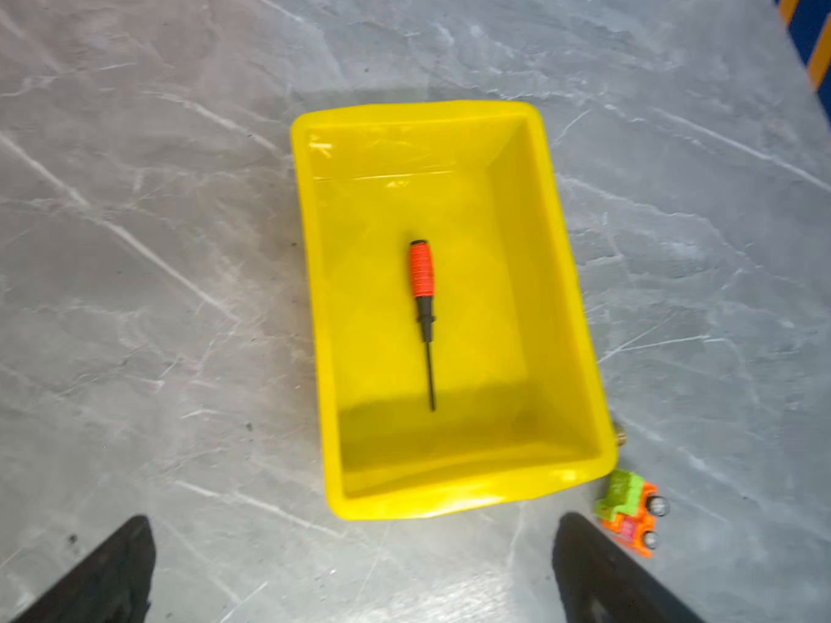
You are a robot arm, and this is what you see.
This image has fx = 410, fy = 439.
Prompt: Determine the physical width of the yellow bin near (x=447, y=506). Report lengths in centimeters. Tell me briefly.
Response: For the yellow bin near (x=447, y=506), the width is 18.2 centimeters.

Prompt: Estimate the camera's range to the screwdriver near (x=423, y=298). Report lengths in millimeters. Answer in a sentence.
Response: Relative to the camera, the screwdriver near (x=423, y=298) sits at a depth of 327 millimeters.

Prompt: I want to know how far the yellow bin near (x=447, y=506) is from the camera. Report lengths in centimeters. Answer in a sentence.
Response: The estimated depth of the yellow bin near (x=447, y=506) from the camera is 23.9 centimeters.

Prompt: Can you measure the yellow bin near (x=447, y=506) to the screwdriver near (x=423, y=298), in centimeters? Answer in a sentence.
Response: The Euclidean distance from the yellow bin near (x=447, y=506) to the screwdriver near (x=423, y=298) measures 14.4 centimeters.

